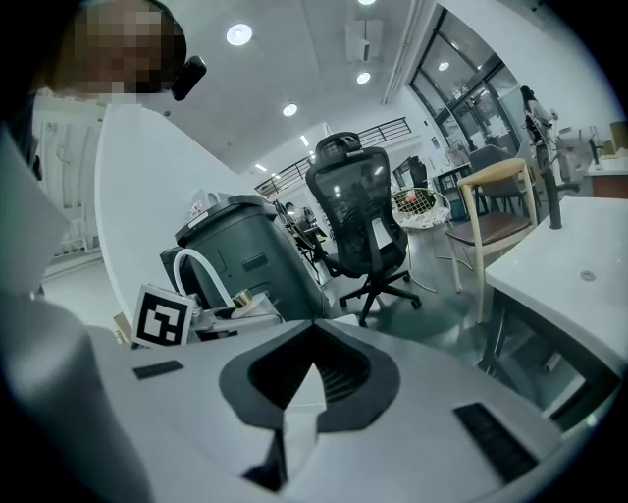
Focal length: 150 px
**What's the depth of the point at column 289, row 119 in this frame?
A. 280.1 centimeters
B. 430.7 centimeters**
B. 430.7 centimeters

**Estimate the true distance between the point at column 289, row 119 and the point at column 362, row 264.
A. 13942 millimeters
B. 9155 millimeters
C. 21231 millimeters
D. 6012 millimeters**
D. 6012 millimeters

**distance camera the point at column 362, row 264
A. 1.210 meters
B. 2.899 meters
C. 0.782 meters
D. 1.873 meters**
C. 0.782 meters

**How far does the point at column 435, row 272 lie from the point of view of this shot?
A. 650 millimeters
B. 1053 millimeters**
B. 1053 millimeters

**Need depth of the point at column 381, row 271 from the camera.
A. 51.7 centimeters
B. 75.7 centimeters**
B. 75.7 centimeters

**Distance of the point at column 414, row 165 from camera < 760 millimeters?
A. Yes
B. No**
B. No

